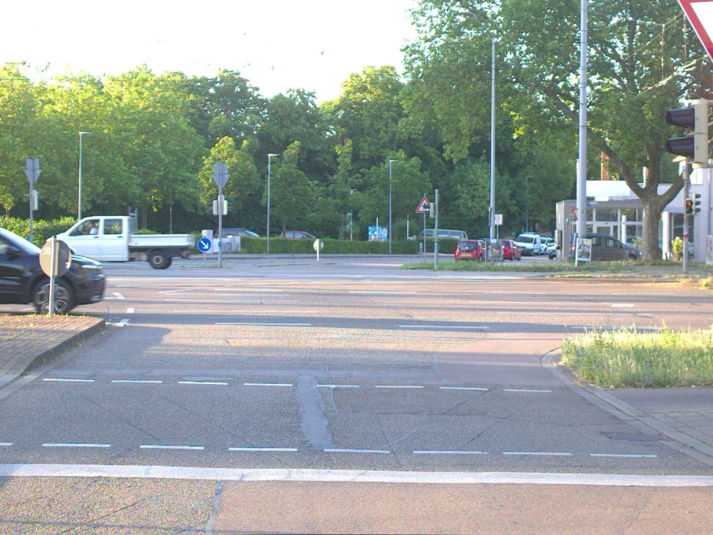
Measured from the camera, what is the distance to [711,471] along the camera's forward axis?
10955 millimetres

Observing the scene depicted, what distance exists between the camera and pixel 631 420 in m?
14.1

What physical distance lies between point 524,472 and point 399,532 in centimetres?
252

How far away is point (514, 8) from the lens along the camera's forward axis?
64627 mm

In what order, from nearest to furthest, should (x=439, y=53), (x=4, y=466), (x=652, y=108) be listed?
(x=4, y=466)
(x=652, y=108)
(x=439, y=53)

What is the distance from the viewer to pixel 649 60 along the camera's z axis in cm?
6822

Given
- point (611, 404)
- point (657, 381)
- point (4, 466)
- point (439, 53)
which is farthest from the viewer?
point (439, 53)

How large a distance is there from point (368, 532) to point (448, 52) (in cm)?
5967

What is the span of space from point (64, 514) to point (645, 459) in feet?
15.7

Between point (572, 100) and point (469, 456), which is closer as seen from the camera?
point (469, 456)

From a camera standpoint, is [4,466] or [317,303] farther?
[317,303]

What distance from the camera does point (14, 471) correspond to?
10.0 m

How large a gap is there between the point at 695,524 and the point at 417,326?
652 inches

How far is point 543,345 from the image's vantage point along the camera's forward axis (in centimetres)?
2226

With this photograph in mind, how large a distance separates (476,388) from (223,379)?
2731mm

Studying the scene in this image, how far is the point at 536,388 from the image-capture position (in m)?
16.6

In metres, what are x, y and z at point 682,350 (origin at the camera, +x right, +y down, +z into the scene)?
(4.24, 1.08, 19.92)

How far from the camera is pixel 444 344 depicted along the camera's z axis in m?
22.2

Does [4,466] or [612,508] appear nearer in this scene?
[612,508]

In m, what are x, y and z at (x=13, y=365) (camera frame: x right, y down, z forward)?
(-3.72, 1.06, 16.50)

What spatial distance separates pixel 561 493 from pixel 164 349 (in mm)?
10880

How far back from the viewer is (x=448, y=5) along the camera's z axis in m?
70.4

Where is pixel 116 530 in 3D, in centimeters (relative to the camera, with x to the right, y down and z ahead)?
(-130, 142, 826)
